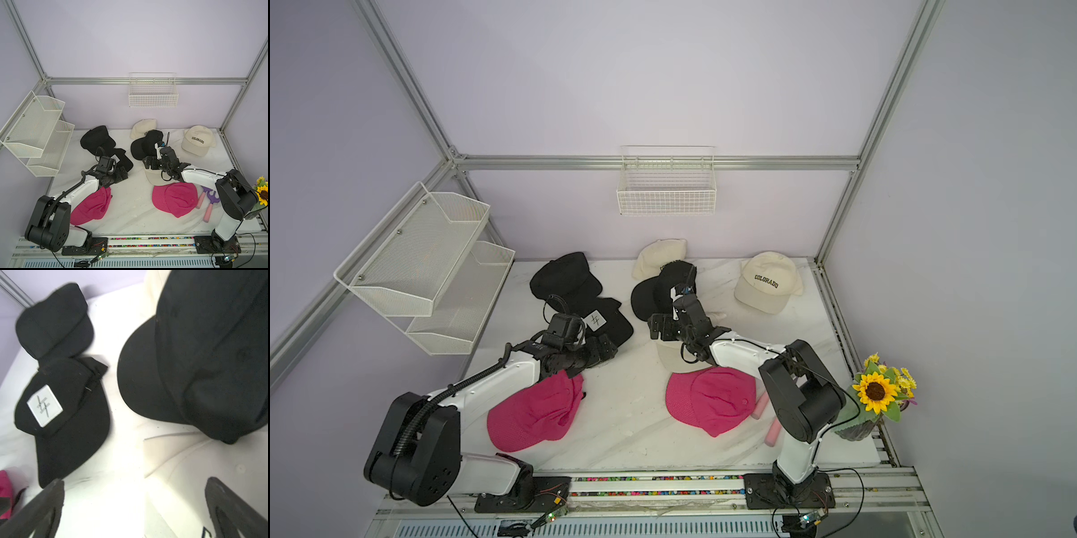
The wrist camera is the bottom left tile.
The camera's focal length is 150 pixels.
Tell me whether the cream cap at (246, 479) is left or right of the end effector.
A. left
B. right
B. right
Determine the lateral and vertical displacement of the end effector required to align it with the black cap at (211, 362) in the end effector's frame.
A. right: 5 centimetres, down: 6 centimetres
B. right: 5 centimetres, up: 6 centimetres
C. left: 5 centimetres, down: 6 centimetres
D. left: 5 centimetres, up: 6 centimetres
B. right: 5 centimetres, up: 6 centimetres
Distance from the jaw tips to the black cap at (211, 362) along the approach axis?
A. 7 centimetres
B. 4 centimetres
B. 4 centimetres
